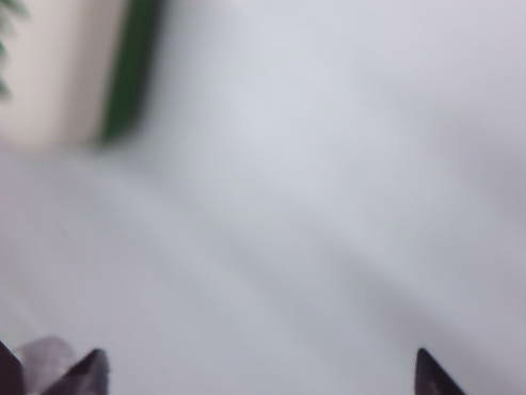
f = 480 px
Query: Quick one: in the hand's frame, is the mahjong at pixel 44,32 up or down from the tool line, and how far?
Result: Up by 2.8 centimeters.
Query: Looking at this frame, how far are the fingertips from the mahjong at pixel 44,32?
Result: 15.8 centimeters.
